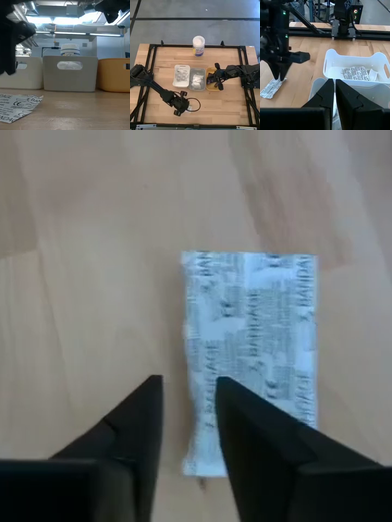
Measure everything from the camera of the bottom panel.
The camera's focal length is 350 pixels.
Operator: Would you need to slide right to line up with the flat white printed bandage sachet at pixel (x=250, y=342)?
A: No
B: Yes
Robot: B
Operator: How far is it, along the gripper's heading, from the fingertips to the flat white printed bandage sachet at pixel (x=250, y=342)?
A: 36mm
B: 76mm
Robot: A
